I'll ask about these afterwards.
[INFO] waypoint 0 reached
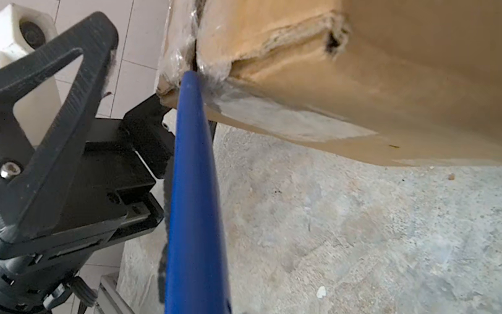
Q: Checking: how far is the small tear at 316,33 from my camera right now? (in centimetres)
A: 9.5
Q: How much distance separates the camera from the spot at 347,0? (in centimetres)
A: 9.2
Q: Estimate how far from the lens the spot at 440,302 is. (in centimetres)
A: 24.5
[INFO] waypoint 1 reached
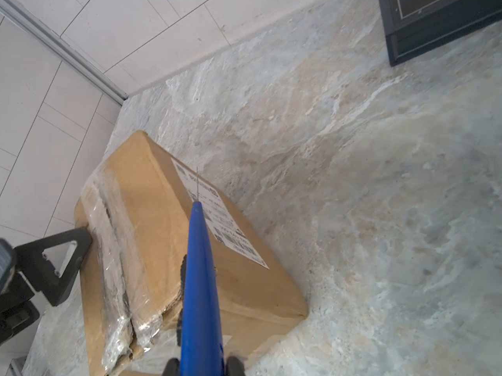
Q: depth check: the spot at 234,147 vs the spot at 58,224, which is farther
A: spot at 58,224
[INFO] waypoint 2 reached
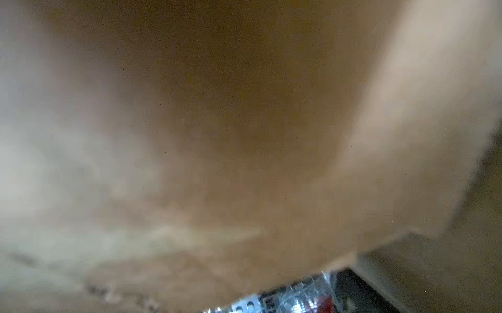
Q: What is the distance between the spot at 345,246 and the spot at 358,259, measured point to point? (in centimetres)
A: 0.6
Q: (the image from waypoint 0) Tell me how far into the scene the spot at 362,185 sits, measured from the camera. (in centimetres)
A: 29.5
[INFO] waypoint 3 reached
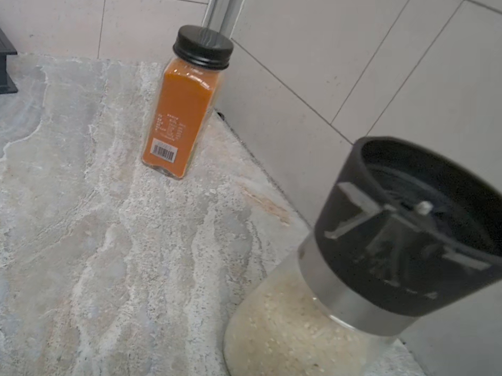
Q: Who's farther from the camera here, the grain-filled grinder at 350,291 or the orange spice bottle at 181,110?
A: orange spice bottle
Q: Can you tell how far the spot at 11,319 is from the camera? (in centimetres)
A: 16.4
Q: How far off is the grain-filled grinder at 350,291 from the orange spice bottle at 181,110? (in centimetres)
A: 18.0
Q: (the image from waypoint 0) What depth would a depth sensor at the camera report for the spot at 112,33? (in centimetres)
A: 14.3
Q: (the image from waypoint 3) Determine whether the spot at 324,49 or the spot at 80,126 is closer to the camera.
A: spot at 80,126
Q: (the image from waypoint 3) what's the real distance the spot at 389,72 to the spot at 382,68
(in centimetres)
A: 0.8
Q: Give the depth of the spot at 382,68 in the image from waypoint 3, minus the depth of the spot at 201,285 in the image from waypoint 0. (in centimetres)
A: 28.7
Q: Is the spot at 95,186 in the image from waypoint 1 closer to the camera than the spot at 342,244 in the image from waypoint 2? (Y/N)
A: N
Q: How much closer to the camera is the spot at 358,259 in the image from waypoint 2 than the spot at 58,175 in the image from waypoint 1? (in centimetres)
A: 57.5
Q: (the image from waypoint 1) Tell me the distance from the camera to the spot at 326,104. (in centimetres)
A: 36.1
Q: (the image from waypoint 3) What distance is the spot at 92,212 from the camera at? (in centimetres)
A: 24.4
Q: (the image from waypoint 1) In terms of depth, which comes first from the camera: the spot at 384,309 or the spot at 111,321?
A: spot at 111,321
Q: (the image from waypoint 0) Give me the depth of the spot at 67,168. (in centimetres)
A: 15.0
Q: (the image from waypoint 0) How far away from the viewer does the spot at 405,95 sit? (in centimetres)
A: 10.8
